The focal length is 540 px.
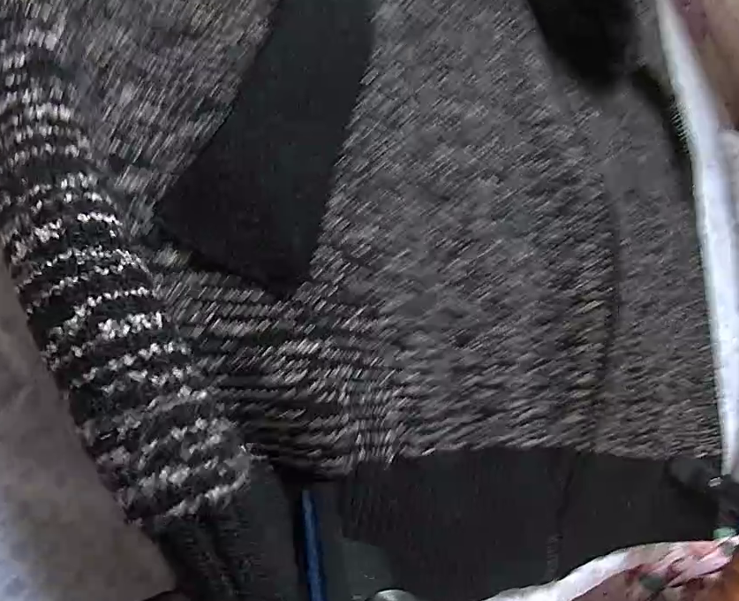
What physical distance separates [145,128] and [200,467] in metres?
0.087

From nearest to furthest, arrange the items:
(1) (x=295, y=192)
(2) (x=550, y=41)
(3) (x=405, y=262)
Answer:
(1) (x=295, y=192)
(3) (x=405, y=262)
(2) (x=550, y=41)

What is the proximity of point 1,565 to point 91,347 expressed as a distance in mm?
68

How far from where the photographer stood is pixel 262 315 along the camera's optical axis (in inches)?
5.23

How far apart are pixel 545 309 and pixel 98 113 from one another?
6.96 inches

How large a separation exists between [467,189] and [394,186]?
3.9 centimetres

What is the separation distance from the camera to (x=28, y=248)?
0.234 ft

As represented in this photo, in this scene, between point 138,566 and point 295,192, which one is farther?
point 295,192

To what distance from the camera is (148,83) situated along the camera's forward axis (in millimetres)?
120

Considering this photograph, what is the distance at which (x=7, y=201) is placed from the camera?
7.3 centimetres

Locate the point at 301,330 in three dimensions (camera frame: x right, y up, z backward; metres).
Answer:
(-0.017, -0.008, -0.139)

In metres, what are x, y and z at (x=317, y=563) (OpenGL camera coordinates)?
(-0.008, -0.046, -0.088)

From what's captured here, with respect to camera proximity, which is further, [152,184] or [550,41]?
[550,41]

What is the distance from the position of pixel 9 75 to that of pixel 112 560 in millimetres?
109

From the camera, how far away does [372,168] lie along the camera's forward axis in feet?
0.553

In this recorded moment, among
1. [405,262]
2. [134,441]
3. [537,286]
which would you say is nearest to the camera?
[134,441]

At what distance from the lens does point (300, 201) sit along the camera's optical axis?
143 mm

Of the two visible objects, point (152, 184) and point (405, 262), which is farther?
point (405, 262)

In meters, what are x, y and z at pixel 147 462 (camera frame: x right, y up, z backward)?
(-0.030, -0.022, -0.066)

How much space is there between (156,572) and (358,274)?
0.098 metres

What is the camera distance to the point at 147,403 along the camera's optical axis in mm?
69

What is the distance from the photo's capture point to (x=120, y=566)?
10.8 cm

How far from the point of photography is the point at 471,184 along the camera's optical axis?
0.666 feet
